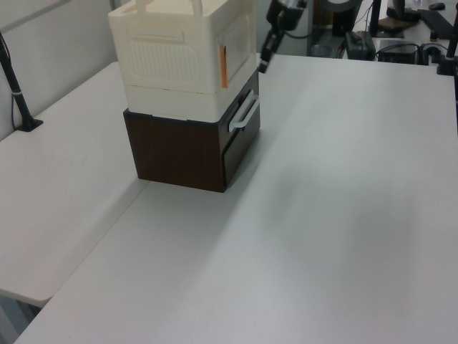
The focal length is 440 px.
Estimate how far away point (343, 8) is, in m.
0.827
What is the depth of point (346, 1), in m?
0.810
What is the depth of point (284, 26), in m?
0.969
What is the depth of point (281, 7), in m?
0.948
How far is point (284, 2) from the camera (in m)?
0.929
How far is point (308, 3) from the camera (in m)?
0.939
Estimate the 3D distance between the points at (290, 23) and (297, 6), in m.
0.042
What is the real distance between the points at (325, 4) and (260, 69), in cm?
27.8
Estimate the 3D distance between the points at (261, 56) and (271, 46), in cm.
5.1
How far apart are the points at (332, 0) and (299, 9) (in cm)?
16.8
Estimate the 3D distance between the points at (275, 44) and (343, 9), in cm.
20.8
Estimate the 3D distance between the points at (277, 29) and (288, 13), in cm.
4.2
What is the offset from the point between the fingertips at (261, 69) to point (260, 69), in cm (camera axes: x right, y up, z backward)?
-0.4, -0.1, 0.6
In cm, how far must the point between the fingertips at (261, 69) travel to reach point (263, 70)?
1.6
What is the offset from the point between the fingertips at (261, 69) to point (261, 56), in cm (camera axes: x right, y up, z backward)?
-0.4, 1.9, 5.8
